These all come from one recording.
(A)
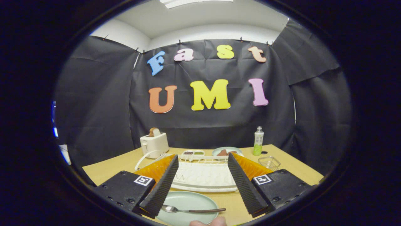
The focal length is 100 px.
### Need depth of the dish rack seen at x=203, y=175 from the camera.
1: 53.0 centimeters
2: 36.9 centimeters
2

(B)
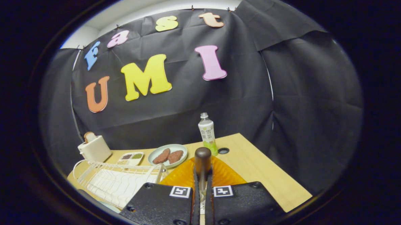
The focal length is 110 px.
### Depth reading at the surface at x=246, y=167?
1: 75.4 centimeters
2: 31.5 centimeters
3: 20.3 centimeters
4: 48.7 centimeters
2

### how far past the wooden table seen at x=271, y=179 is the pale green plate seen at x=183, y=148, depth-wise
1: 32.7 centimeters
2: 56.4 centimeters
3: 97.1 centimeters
1

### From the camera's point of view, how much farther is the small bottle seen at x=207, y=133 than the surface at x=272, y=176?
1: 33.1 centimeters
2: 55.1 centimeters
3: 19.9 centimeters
3

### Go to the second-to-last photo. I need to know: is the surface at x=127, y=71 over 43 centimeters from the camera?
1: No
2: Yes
2

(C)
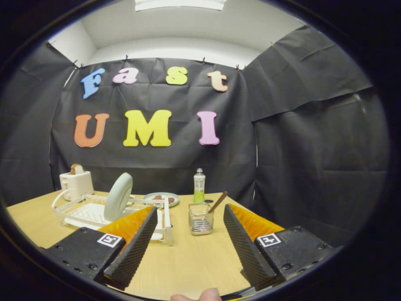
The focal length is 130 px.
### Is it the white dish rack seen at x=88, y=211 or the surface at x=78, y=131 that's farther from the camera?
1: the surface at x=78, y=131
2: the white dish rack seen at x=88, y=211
1

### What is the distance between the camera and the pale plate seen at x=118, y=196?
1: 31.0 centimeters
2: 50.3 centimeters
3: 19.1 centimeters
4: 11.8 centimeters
1

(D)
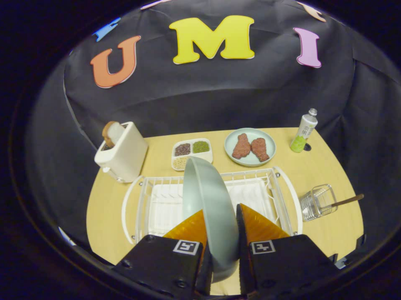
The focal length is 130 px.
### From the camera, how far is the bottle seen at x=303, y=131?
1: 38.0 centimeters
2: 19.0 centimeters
1

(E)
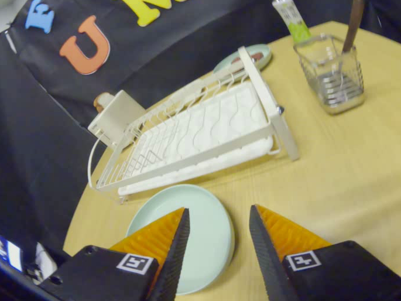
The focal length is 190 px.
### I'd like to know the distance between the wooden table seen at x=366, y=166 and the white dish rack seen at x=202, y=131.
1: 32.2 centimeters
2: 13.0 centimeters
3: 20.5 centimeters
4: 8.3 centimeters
1

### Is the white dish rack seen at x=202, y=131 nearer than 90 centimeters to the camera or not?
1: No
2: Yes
2

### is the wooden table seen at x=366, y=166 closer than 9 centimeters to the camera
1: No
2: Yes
1

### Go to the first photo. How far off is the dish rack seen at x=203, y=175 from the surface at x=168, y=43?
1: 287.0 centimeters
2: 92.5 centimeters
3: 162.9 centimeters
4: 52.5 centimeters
3

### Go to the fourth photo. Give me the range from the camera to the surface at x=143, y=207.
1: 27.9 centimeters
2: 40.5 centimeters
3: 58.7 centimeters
2

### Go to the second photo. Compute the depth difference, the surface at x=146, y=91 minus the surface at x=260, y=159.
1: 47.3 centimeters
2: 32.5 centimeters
2

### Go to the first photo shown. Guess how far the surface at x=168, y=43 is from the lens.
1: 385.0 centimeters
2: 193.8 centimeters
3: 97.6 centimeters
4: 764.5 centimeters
3

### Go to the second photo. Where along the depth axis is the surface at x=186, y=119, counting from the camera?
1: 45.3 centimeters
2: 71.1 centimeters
2

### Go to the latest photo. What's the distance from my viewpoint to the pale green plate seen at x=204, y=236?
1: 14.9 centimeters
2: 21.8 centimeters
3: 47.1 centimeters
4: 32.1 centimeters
2

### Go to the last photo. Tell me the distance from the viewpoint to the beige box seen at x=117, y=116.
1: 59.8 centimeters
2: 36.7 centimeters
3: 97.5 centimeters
1

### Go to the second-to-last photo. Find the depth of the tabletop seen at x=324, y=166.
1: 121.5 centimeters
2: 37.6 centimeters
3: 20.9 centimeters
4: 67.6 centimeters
2

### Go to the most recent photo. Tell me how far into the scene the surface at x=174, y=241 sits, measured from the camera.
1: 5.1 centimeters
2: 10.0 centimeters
2

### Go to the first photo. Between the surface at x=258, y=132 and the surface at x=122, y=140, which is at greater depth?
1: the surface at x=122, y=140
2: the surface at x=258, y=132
1

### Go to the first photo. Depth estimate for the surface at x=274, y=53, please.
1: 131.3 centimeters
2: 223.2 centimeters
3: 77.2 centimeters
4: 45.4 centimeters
3

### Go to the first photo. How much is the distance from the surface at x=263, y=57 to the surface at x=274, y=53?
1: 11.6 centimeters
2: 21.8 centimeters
2

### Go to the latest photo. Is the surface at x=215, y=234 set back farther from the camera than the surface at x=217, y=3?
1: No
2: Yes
1

